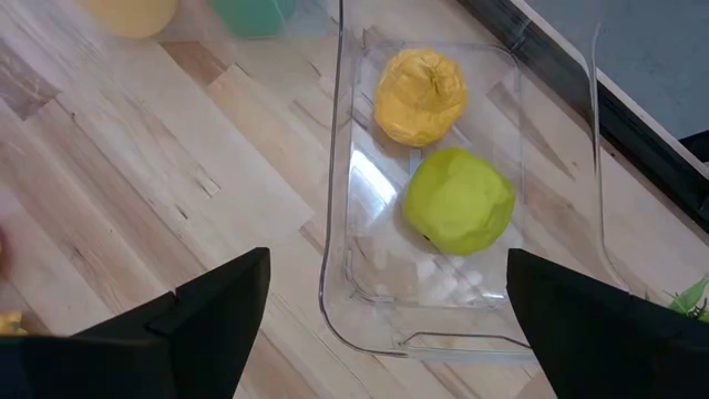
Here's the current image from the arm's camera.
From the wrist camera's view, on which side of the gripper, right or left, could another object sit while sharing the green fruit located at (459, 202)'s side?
Right.

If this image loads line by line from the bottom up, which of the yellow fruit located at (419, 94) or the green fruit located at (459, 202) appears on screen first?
The green fruit.

